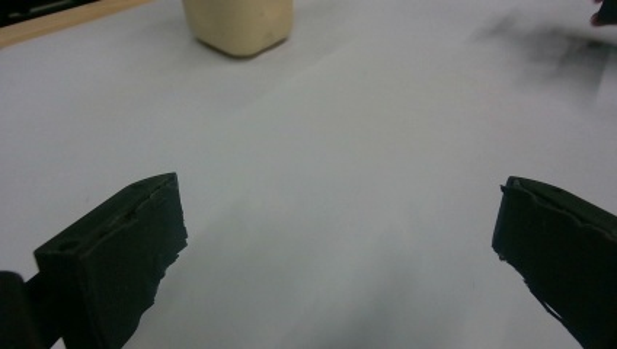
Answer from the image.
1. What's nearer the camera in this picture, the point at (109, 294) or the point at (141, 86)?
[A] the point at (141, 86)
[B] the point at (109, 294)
[B] the point at (109, 294)
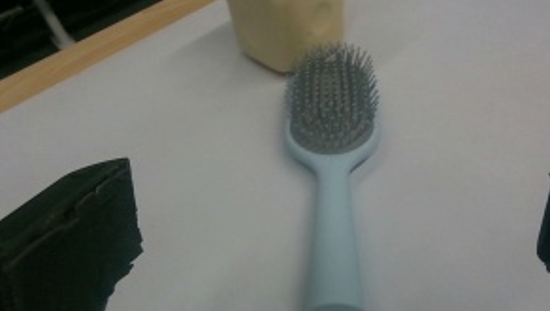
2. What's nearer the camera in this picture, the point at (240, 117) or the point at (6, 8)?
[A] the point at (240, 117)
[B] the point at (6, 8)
[A] the point at (240, 117)
